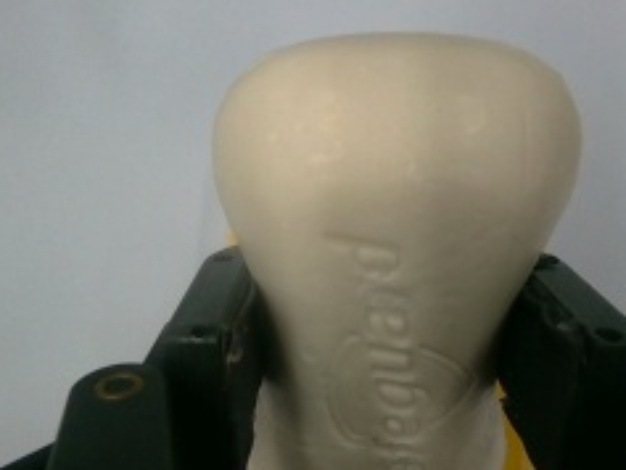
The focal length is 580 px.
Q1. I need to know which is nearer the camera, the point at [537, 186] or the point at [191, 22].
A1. the point at [537, 186]

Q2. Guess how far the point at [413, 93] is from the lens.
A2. approx. 0.06 m

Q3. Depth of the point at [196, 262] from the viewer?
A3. approx. 0.20 m

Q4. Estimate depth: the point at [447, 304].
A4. approx. 0.07 m

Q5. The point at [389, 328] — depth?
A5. approx. 0.07 m

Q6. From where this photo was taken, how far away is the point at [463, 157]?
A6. approx. 0.06 m

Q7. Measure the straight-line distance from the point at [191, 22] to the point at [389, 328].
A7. approx. 0.18 m

